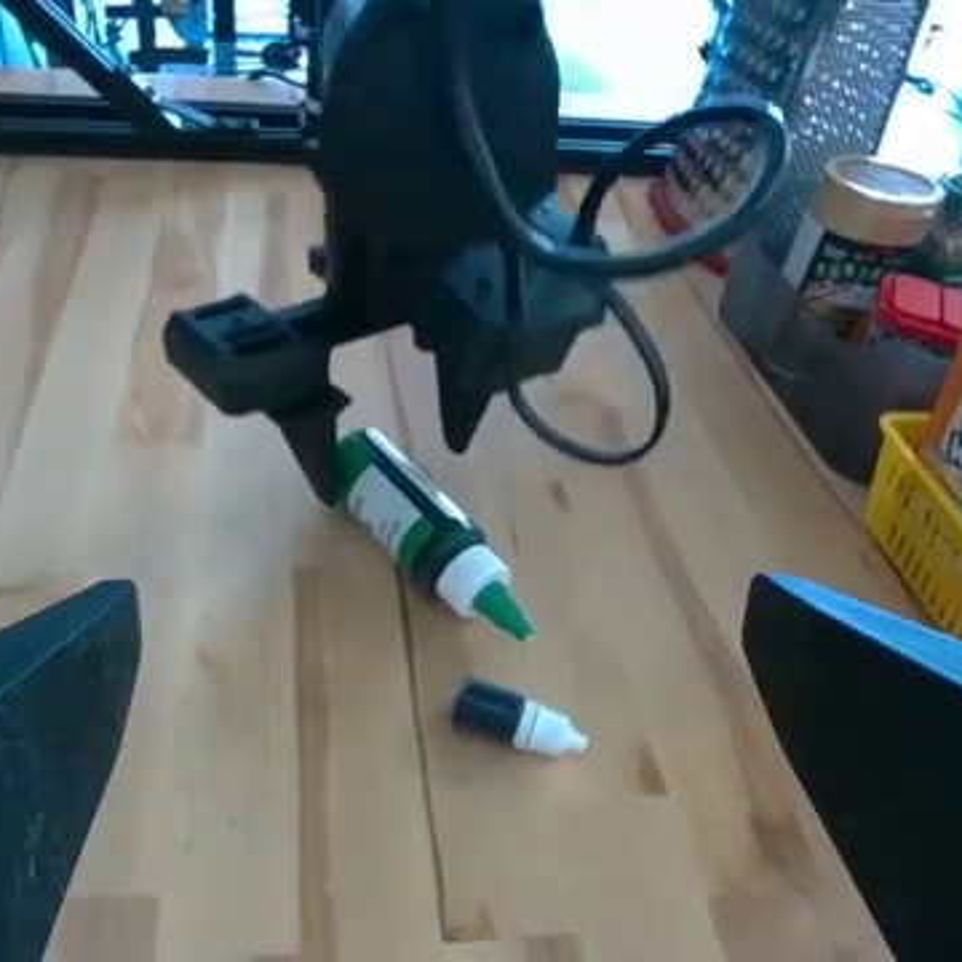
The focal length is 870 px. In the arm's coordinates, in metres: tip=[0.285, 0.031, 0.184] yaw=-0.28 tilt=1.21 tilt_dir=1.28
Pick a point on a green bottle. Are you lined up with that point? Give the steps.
Green bottle: pixel (415, 519)
Where the gripper would land, going straight down: below the picture
Error right in the picture ≈ 0.006 m
Error up in the picture ≈ 0.185 m
Picture right, in the arm's axes = (cos(yaw), sin(yaw)) = (cos(-0.28), sin(-0.28)) = (0.961, -0.276)
Picture up, in the arm's axes = (-sin(yaw), cos(yaw)) = (0.276, 0.961)
Move = error right · picture right + error up · picture up = 0.006 · (0.961, -0.276) + 0.185 · (0.276, 0.961) = (0.057, 0.176) m
Target = tip + move = (0.285, 0.031) + (0.057, 0.176) = (0.342, 0.207) m
Distance to move = √(0.057² + 0.176²) = 0.185 m
Lined up (within 0.02 m)? 0.185 ≥ 0.02, so no
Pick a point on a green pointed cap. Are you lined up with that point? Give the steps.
Green pointed cap: pixel (498, 605)
Where the gripper would land, going straight down: below the picture
Error right in the picture ≈ 0.038 m
Error up in the picture ≈ 0.151 m
Picture right, in the arm's axes = (cos(yaw), sin(yaw)) = (cos(-0.28), sin(-0.28)) = (0.961, -0.276)
Picture up, in the arm's axes = (-sin(yaw), cos(yaw)) = (0.276, 0.961)
Move = error right · picture right + error up · picture up = 0.038 · (0.961, -0.276) + 0.151 · (0.276, 0.961) = (0.078, 0.135) m
Target = tip + move = (0.285, 0.031) + (0.078, 0.135) = (0.363, 0.166) m
Distance to move = √(0.078² + 0.135²) = 0.156 m
Lined up (within 0.02 m)? 0.156 ≥ 0.02, so no
